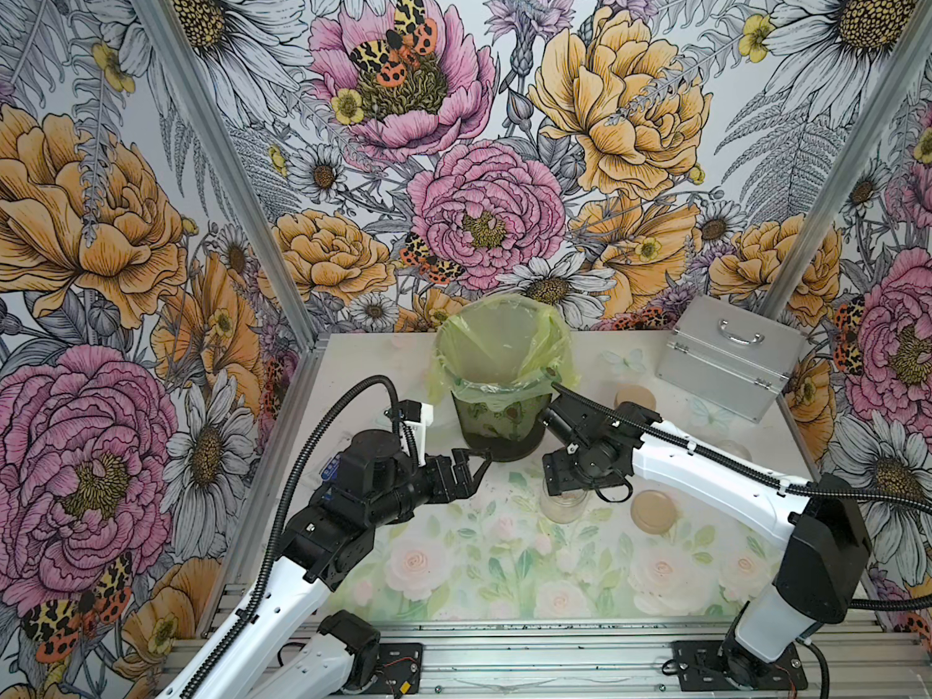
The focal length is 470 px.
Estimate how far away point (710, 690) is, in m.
0.733
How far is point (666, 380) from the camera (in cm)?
114.8
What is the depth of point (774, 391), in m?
0.979
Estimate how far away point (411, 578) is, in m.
0.851
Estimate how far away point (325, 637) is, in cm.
64.3
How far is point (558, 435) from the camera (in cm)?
67.1
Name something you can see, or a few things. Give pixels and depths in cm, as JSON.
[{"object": "green plastic bin liner", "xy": [503, 352], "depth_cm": 94.1}, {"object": "aluminium base rail", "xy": [592, 678], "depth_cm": 74.7}, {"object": "silver metal case", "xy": [737, 359], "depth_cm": 98.4}]
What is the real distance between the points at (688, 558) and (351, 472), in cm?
65.5
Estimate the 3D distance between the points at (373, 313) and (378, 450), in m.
0.759
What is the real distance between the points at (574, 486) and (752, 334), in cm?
57.0
